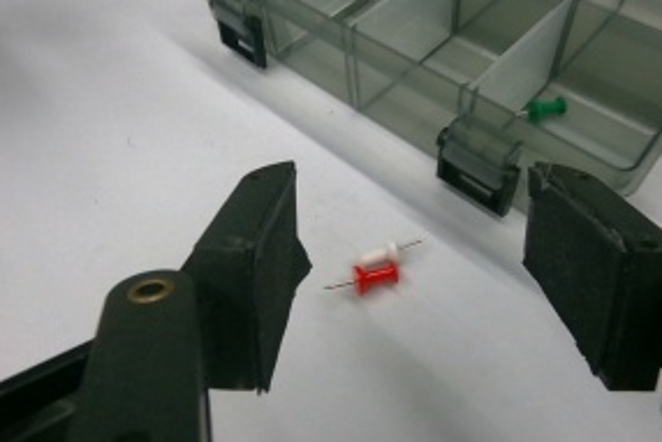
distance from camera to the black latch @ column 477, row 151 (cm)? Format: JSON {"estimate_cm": 14.7}
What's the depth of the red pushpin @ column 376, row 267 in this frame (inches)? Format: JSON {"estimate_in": 6.1}
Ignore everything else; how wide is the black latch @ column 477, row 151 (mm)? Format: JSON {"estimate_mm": 26}
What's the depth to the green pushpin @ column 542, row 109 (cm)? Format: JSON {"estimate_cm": 18.8}
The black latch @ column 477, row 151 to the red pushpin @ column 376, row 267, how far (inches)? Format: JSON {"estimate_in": 1.9}
